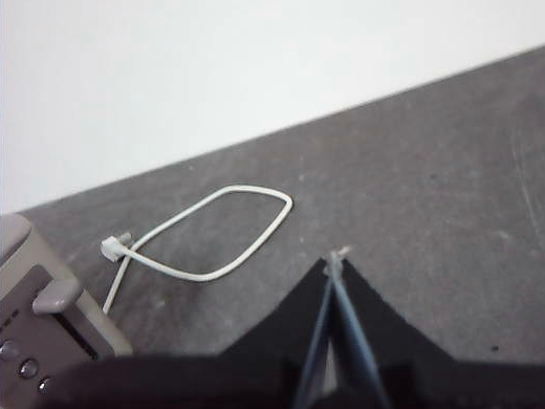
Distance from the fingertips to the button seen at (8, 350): thirty centimetres.
